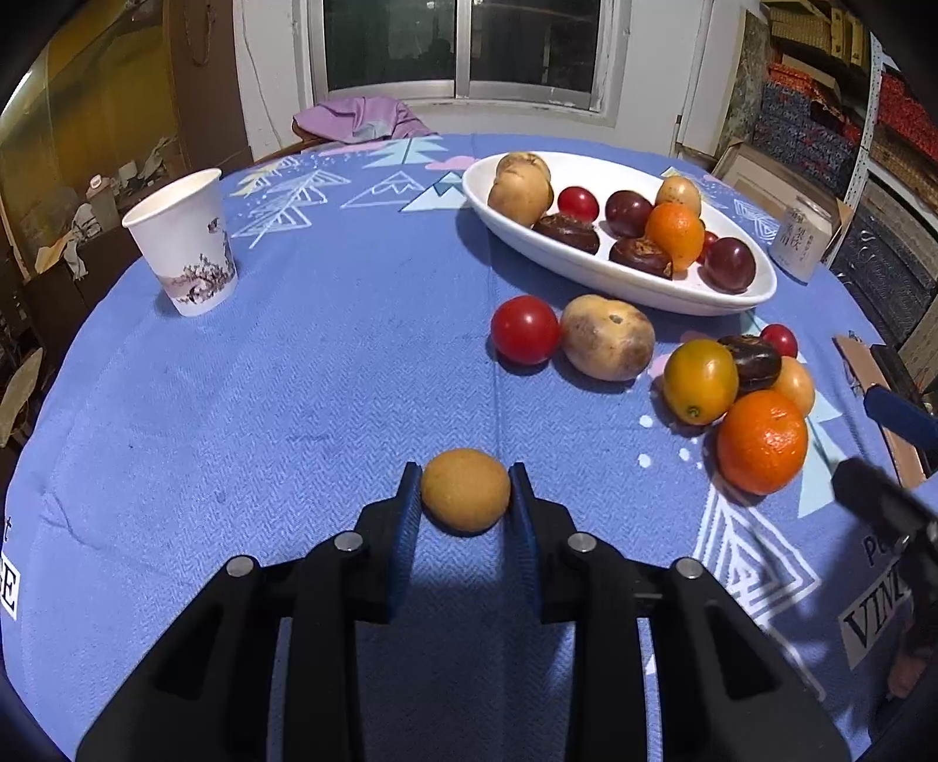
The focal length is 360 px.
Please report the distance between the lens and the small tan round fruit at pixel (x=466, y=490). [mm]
106 mm
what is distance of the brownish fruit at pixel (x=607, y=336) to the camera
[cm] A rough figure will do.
14 cm
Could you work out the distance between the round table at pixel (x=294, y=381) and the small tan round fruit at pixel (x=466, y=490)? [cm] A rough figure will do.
10 cm
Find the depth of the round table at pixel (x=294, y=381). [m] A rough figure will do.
0.16 m
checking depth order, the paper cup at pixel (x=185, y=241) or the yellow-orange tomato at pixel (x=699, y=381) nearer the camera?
The yellow-orange tomato
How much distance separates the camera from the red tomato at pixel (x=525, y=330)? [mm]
147 mm
